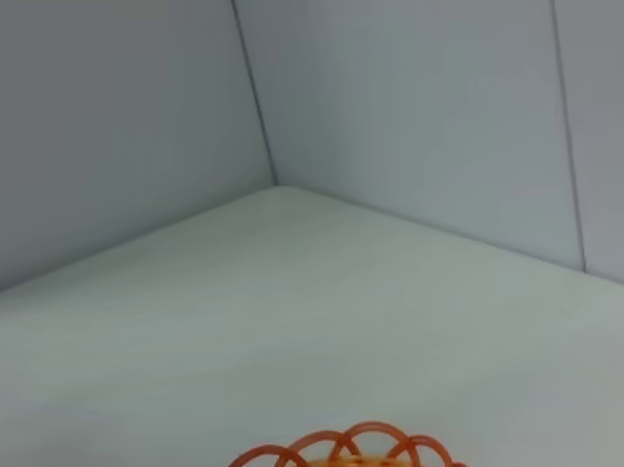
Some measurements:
Prompt: Tell me the distance from the viewpoint to the spot at pixel (95, 317). No need to be exact. Spell it out.
Response: Eighty-two centimetres

Prompt: Tell which is farther away: the spot at pixel (150, 447) or the spot at pixel (274, 293).
Response: The spot at pixel (274, 293)

Prompt: Find the depth of the spot at pixel (614, 355). No need to be exact. Spell it out.
Response: Fifty-nine centimetres

Prompt: Quick check: how far is the spot at pixel (95, 317) from the spot at pixel (614, 355)? No need to be exact. Spell it out.
Response: Forty-one centimetres

Prompt: What's the as-the-crow-flies distance from the spot at pixel (302, 52) to the spot at pixel (150, 447)? No need to be exact. Spell it out.
Response: Forty-four centimetres

